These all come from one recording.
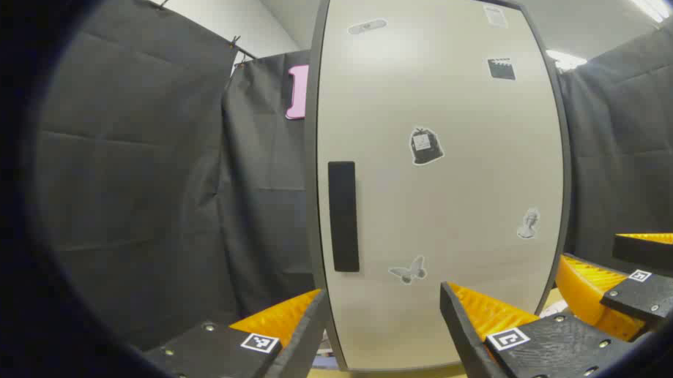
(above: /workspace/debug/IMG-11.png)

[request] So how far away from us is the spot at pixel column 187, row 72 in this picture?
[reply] approximately 81.7 cm
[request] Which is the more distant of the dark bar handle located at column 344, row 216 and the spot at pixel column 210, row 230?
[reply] the spot at pixel column 210, row 230
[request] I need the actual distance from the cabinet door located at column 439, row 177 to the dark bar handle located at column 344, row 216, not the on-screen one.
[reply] approximately 12.4 cm
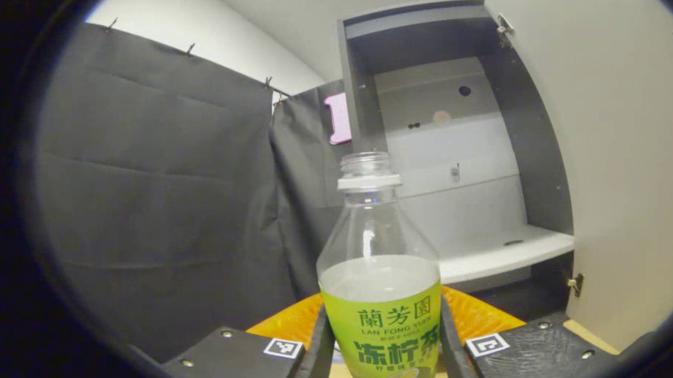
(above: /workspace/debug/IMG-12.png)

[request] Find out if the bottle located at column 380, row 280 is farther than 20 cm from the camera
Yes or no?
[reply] no
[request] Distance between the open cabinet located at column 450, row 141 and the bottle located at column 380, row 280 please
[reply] approximately 64.3 cm
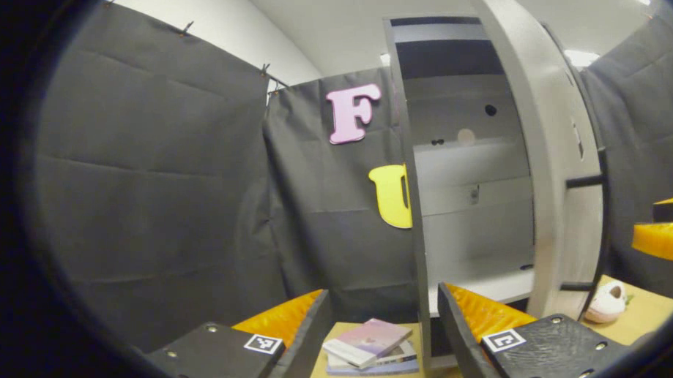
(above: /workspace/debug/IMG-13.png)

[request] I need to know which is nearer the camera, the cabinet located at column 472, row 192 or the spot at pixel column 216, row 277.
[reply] the cabinet located at column 472, row 192
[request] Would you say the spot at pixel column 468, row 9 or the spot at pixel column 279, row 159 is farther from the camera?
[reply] the spot at pixel column 468, row 9
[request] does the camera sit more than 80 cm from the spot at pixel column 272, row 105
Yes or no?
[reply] yes
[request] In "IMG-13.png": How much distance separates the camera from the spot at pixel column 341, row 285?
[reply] approximately 101.4 cm
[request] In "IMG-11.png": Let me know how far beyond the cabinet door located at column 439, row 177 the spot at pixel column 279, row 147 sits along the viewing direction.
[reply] approximately 79.6 cm
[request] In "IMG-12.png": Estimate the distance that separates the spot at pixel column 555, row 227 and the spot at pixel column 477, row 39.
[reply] approximately 62.1 cm
